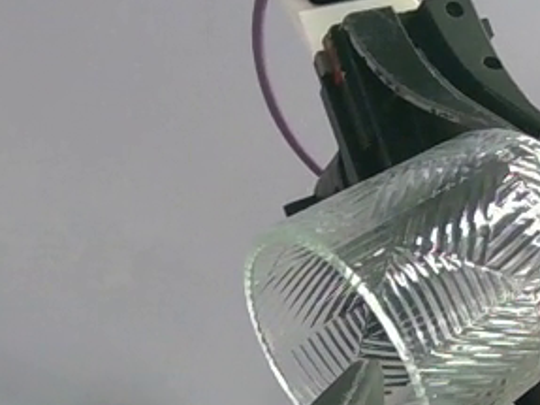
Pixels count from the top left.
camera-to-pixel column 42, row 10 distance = 30.0 inches
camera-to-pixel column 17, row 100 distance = 30.9 inches
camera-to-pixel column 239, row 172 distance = 32.6 inches
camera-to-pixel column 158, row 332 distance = 34.5 inches
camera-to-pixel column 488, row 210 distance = 7.3 inches
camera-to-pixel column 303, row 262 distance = 7.6 inches
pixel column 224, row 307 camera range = 34.5 inches
